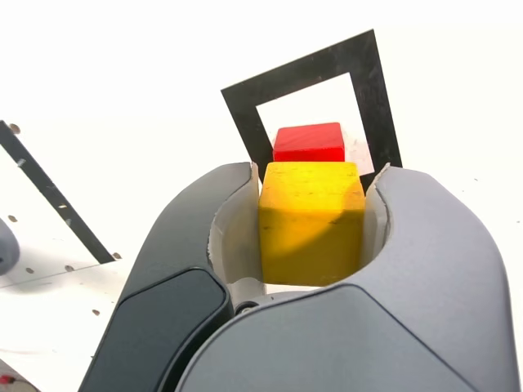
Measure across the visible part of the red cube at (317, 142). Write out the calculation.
True size ≈ 4.1 cm
Opposite edges: (274, 142), (343, 142)
Apparent size = 343 − 274 = 69 px
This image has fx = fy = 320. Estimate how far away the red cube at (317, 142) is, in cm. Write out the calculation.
Distance from the camera = focal length × true size / apparent size = 320 × 4.1 / 69 = 19.0 cm
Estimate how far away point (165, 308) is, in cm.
6.8
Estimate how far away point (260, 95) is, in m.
0.204
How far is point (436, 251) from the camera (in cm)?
6.8
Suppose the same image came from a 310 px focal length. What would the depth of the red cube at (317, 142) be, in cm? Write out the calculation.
Distance from the camera = focal length × true size / apparent size = 310 × 4.1 / 69 = 18.4 cm
